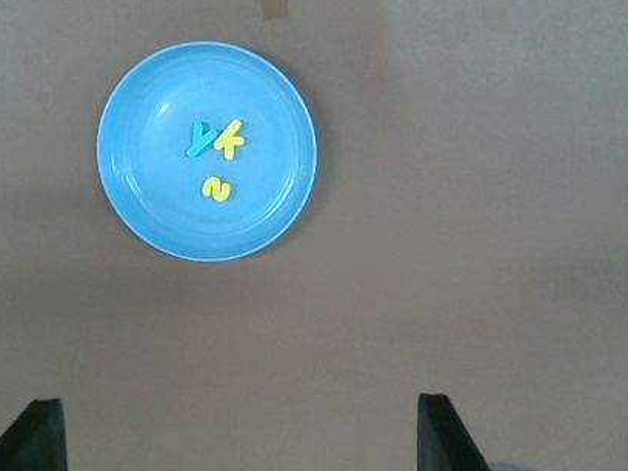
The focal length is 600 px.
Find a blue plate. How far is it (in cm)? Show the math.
Position in the image: (173, 110)
Edge pixels: (97, 151), (316, 151)
Size in pixels = 316 − 97 = 219 px
Real size ≈ 19.6 cm
Depth = focal length × real size / size in pixels = 600 × 19.6 / 219 = 53.7 cm
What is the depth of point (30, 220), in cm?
57.4
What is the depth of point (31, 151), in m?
0.563
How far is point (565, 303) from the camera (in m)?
0.566
